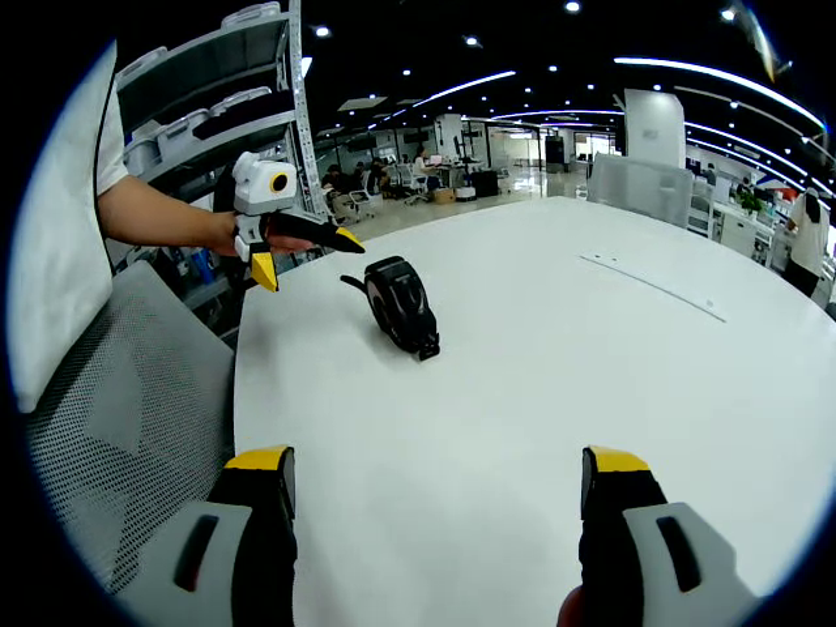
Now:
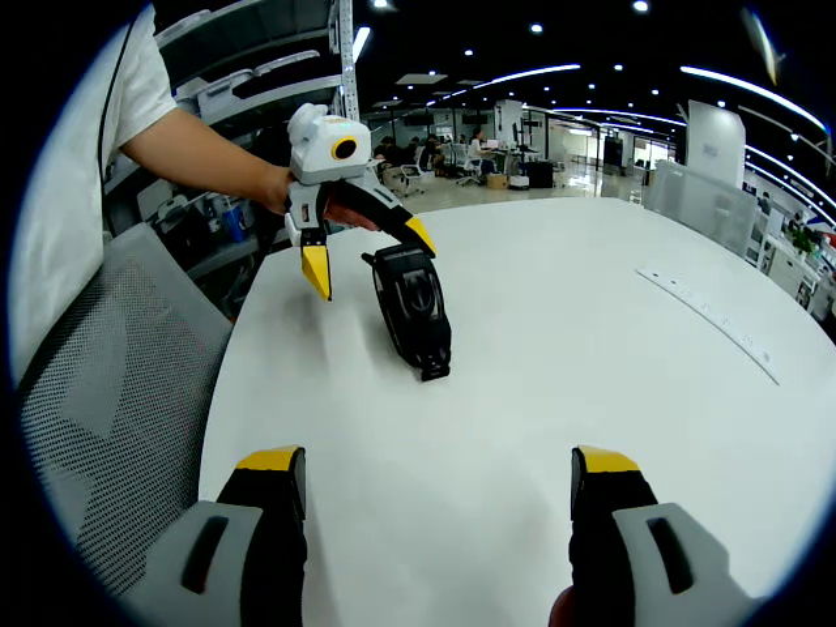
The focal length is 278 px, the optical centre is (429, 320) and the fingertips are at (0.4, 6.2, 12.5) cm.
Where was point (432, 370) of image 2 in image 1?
[426, 350]
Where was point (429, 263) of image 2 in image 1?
[410, 269]
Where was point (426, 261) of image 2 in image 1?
[409, 268]
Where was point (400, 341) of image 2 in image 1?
[397, 332]
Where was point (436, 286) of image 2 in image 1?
[420, 286]
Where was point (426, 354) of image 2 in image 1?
[419, 339]
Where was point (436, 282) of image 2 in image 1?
[419, 283]
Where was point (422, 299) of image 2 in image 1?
[412, 296]
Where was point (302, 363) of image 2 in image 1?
[310, 369]
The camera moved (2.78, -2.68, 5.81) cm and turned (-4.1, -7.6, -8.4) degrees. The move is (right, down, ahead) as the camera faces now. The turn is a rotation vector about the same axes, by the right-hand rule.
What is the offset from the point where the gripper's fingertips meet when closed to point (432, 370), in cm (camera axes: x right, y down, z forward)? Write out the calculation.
In image 1: (426, 350)
Lens distortion: small
With the camera's turn undone = (426, 350) rotated by (4.1, 7.6, 8.4) degrees = (460, 332)
Disparity in y = 332 - 370 = -38 px
Pixels from centre = 332 - 320 = 12 px
Depth = (focal length * move down - pixels from centre * move ahead) / disparity = (278 * (-2.68) - 12 * 5.81) / (-38) = (-745.04 - 69.72) / (-38) = -814.76 / (-38) = 21.4 cm
Right of the camera = (x - centre x) * depth / focal length = (432 - 429) * 21.4 / 278 = 0.2 cm
Down from the camera = (y - centre y) * depth / focal length = (370 - 320) * 21.4 / 278 = 3.8 cm
From the fingertips = (right, down, depth) - fingertips = (0.2, 3.8, 21.4) - (0.4, 6.2, 12.5) = (-0.2, -2.4, 8.9) cm
Between the fingers? no
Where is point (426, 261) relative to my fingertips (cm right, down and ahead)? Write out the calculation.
In image 1: (409, 268)
Lens distortion: small
With the camera's turn undone = (409, 268) rotated by (4.1, 7.6, 8.4) degrees = (455, 247)
Disparity in x = 455 - 426 = 29 px
Pixels from centre = 455 - 429 = 26 px
Depth = (focal length * move right - pixels from centre * move ahead) / disparity = (278 * 2.78 - 26 * 5.81) / 29 = (772.84 - 151.06) / 29 = 621.78 / 29 = 21.4 cm
Right of the camera = (x - centre x) * depth / focal length = (426 - 429) * 21.4 / 278 = -0.2 cm
Down from the camera = (y - centre y) * depth / focal length = (261 - 320) * 21.4 / 278 = -4.5 cm
From the fingertips = (right, down, depth) - fingertips = (-0.2, -4.5, 21.4) - (0.4, 6.2, 12.5) = (-0.6, -10.7, 8.9) cm
Between the fingers? no
